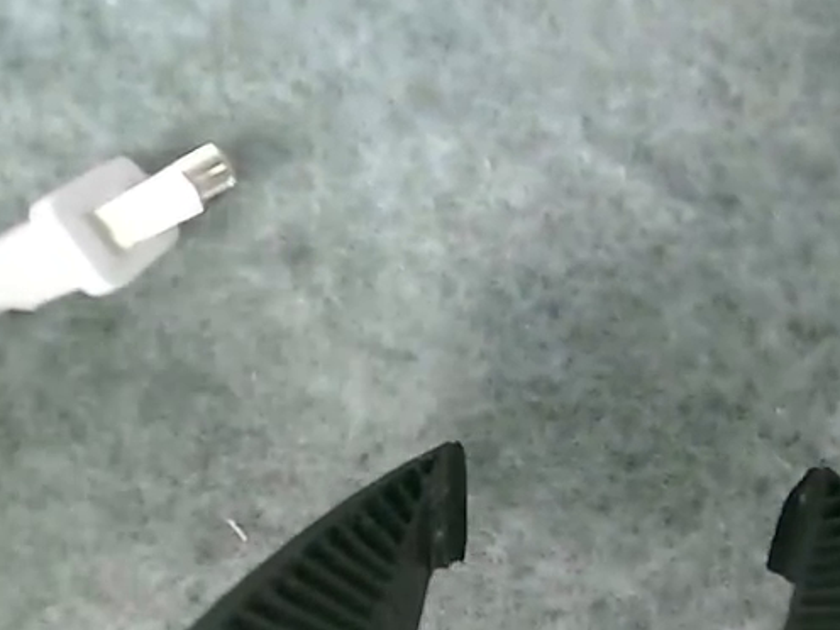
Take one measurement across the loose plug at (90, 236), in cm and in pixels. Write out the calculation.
Real size ≈ 1.6 cm
Edge pixels: (61, 186), (121, 288)
Size in pixels = √((121 − 61)² + (288 − 186)²) = 118 px
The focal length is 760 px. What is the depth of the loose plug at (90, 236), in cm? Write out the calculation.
Depth = focal length × real size / size in pixels = 760 × 1.6 / 118 = 10.3 cm
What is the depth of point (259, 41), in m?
0.117
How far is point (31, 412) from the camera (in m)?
0.127
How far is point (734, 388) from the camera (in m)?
0.131
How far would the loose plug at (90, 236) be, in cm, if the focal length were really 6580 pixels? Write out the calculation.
Depth = focal length × real size / size in pixels = 6580 × 1.6 / 118 = 89.2 cm
